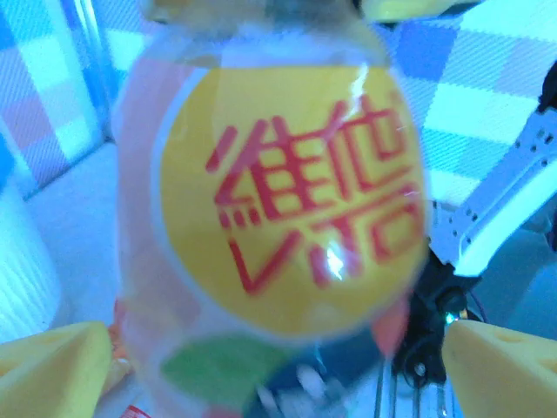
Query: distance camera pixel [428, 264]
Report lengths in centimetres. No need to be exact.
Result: about 43 centimetres
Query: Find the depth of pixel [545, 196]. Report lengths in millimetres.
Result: about 347 millimetres
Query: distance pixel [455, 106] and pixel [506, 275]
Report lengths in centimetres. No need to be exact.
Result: about 32 centimetres
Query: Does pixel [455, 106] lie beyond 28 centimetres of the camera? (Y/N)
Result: Y
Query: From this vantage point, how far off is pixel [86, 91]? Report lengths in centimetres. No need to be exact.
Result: about 79 centimetres
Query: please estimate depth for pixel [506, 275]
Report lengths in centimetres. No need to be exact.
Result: about 60 centimetres
